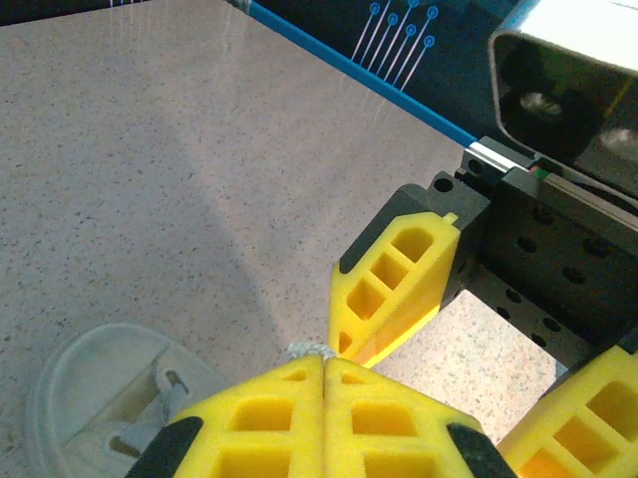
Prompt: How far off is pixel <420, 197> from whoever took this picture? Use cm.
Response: The depth is 12.6 cm.

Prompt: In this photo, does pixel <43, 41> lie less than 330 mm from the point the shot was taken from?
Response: nope

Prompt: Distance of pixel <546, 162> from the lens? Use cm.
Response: About 12.0 cm from the camera.

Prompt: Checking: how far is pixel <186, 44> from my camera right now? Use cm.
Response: About 54.9 cm from the camera.

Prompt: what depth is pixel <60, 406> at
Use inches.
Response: Maybe 7.5 in.

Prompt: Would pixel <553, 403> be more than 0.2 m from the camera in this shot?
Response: nope

